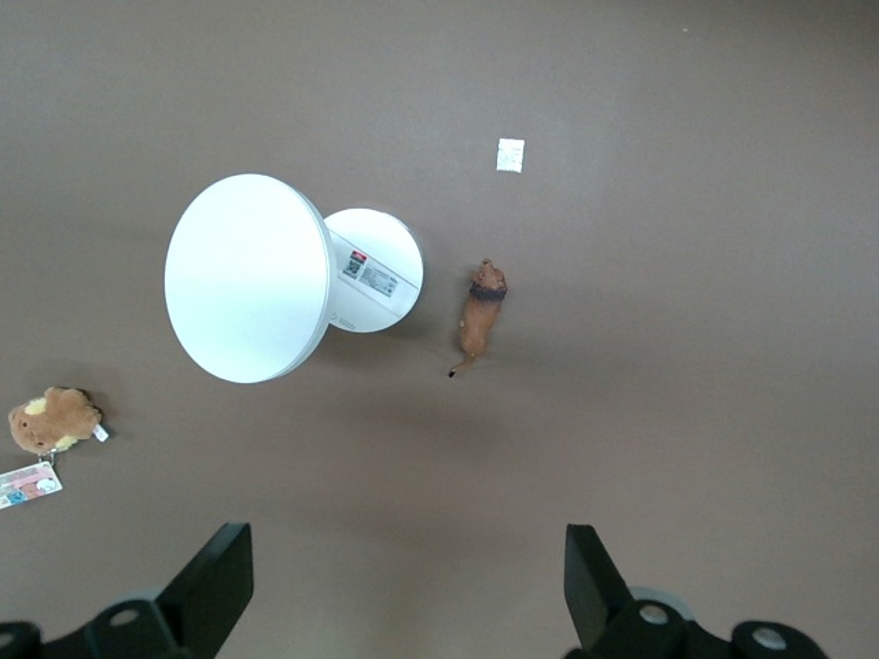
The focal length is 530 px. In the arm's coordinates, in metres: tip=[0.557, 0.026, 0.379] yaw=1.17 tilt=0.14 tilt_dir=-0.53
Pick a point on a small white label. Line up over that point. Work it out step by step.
Small white label: pixel (511, 150)
Going straight down, the gripper lands at: (441, 308)
Error right in the image ~ 0.071 m
Error up in the image ~ 0.154 m
Image right, in the arm's axes = (cos(yaw), sin(yaw)) = (cos(1.17), sin(1.17)) = (0.390, 0.921)
Image up, in the arm's axes = (-sin(yaw), cos(yaw)) = (-0.921, 0.390)
Move = error right * image right + error up * image up = 0.071 * (0.390, 0.921) + 0.154 * (-0.921, 0.390) = (-0.114, 0.125) m
Target = tip + move = (0.557, 0.026) + (-0.114, 0.125) = (0.443, 0.151) m
Length of the move = sqrt((-0.114)**2 + 0.125**2) = 0.169 m
Lined up before moving (within 0.02 m)? 0.169 >= 0.02, so no
